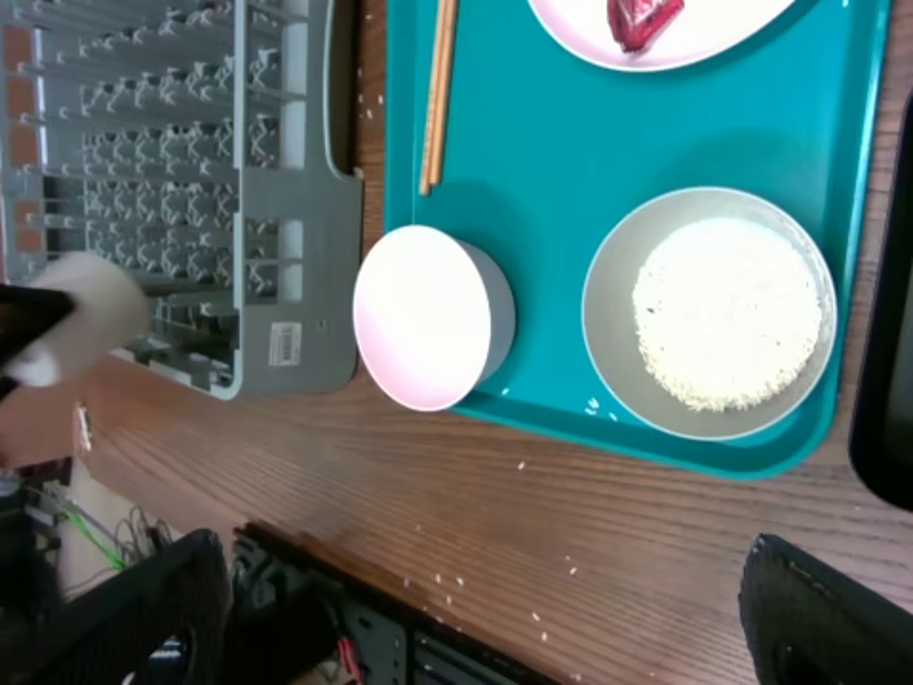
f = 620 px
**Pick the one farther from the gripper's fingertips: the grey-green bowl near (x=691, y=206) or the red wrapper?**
red wrapper

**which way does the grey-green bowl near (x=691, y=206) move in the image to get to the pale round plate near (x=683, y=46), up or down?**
up

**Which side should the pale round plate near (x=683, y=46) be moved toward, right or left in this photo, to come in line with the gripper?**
left

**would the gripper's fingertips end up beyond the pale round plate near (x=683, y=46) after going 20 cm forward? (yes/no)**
No

